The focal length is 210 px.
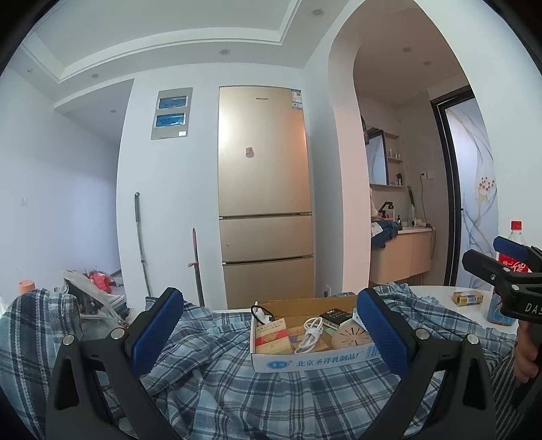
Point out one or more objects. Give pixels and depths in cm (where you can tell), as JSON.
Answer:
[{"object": "yellow pack", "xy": [467, 298]}, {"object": "gold fridge", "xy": [264, 190], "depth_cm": 113.5}, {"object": "white table", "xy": [437, 296]}, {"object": "small cardboard box", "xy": [305, 360], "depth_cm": 25.0}, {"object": "white cable", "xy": [312, 333]}]

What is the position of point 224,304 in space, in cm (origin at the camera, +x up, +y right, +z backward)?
(-63.5, -38.6, -163.0)

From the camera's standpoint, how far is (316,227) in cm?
174.5

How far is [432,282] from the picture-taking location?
1.629m

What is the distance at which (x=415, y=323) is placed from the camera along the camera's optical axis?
309 mm

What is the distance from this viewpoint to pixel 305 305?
431 mm

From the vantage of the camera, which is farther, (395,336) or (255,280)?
(255,280)

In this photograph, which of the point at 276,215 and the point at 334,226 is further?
the point at 334,226

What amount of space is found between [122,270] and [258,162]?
1450 mm

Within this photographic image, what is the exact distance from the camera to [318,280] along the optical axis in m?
1.723

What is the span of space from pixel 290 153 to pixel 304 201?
0.298m

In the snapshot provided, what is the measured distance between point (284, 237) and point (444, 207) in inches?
65.86

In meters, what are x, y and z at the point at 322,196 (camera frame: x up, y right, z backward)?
(0.254, 0.408, -1.613)

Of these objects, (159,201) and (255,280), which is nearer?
(255,280)

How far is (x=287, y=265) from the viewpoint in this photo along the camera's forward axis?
1.175 m

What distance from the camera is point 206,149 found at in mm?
1542

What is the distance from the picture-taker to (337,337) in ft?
1.010

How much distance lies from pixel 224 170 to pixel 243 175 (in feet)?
0.360
